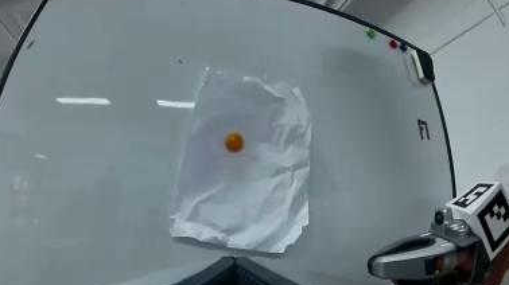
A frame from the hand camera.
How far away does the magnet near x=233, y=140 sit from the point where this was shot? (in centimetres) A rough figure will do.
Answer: The camera is 34 cm from the magnet near x=233, y=140.
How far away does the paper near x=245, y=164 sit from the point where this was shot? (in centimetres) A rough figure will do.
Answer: The camera is 33 cm from the paper near x=245, y=164.
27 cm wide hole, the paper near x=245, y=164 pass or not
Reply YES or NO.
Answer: YES
